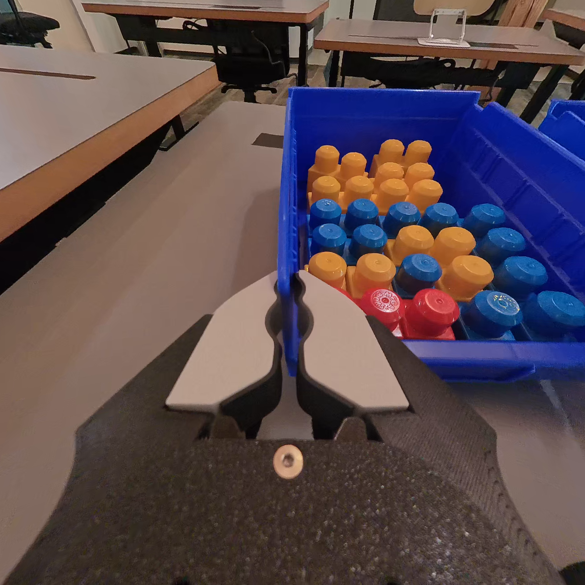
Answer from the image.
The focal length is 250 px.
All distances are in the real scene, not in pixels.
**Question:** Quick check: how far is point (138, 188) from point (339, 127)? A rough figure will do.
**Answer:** Approximately 27 cm

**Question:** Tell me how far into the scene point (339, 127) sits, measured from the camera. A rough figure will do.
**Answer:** Approximately 29 cm

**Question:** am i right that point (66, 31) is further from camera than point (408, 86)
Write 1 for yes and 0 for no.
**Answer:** 1

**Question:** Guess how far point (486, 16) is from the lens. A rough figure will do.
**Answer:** Approximately 223 cm

